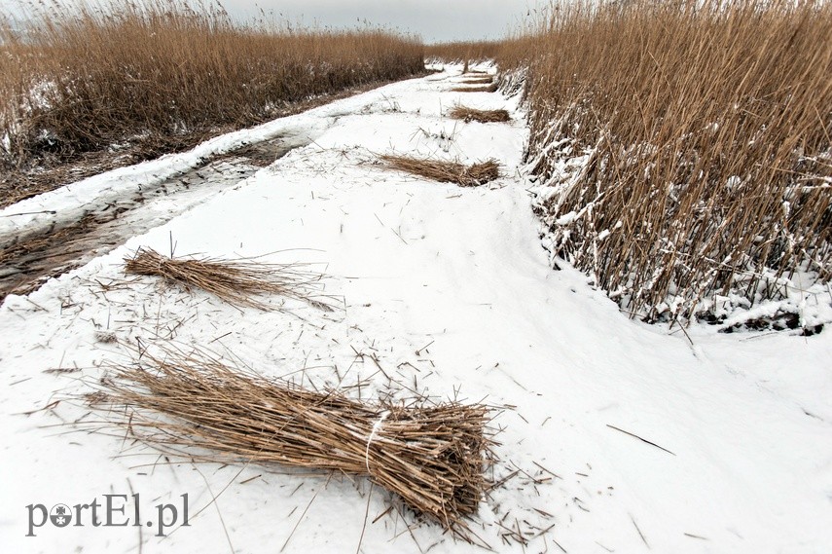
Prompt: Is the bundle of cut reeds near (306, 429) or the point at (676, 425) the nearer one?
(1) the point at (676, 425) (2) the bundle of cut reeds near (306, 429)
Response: 2

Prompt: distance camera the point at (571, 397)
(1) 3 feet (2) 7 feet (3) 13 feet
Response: 2

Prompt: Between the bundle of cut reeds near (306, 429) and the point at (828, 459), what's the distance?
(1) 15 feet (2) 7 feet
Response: 2

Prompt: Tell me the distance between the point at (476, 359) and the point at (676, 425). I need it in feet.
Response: 3 feet

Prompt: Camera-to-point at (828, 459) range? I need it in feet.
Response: 6 feet

